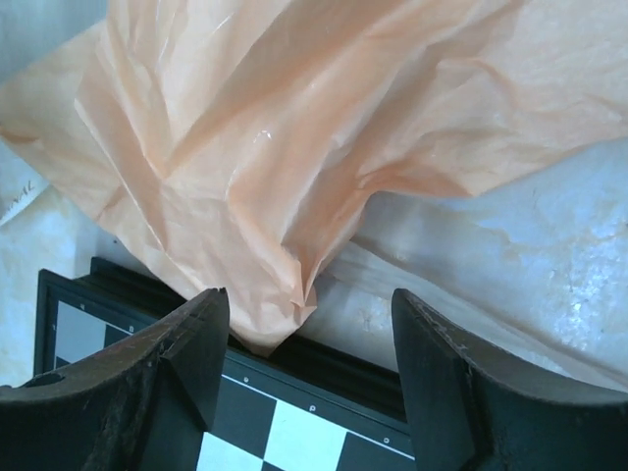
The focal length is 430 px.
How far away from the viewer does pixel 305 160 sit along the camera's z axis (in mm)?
183

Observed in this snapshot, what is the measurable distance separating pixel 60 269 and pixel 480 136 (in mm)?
279

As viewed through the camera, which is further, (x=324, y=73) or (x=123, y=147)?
(x=123, y=147)

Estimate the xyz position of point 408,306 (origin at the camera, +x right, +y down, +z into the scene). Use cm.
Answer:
(2.8, 2.1, 12.3)

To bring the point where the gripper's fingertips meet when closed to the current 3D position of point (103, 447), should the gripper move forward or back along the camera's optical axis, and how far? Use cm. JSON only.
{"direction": "back", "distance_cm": 8.6}

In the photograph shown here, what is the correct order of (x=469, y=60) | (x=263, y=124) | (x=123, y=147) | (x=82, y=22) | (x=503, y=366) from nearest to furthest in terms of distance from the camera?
(x=503, y=366) → (x=469, y=60) → (x=263, y=124) → (x=123, y=147) → (x=82, y=22)

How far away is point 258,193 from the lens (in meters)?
0.198

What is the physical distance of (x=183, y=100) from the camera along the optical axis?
0.193m

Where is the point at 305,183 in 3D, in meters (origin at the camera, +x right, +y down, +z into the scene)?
(-0.004, -0.022, 0.184)

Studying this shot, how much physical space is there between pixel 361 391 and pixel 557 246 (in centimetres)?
10.9

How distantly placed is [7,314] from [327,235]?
10.92 inches

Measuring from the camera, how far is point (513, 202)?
18.7cm

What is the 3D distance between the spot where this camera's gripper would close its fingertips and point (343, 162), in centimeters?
6.1

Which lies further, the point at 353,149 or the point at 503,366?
the point at 353,149

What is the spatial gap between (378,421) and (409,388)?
0.072m

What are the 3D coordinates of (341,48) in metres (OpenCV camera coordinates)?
(0.011, -0.073, 0.165)

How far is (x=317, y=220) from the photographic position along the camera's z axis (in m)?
0.189

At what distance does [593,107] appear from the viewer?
16.7cm

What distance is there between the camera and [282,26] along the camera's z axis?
16.5 cm

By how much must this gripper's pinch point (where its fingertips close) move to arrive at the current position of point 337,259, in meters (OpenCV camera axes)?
(0.014, -0.009, 0.069)

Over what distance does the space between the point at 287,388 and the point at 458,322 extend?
0.087 metres

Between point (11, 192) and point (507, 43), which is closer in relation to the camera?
point (507, 43)

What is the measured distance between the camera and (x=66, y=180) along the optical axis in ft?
0.814

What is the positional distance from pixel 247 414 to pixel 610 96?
8.33 inches

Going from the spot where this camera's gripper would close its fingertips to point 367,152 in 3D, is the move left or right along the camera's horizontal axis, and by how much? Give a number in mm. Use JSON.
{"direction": "right", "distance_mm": 25}

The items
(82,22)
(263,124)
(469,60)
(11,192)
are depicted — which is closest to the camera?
(469,60)

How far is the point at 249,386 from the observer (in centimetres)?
20.5
